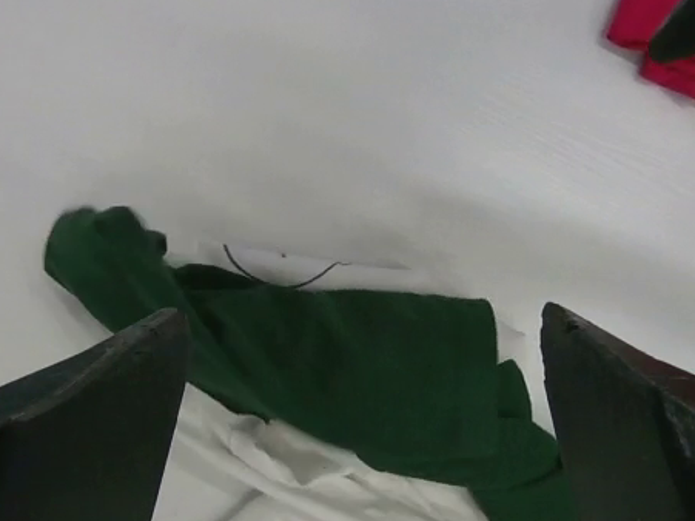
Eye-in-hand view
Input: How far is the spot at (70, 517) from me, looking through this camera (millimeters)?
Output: 92 mm
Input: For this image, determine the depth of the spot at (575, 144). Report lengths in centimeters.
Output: 46.3 cm
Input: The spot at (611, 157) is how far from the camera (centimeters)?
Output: 46.4 cm
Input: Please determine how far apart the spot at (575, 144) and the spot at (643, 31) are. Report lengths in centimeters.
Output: 11.1 cm
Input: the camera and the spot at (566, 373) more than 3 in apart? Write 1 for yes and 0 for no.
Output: 1
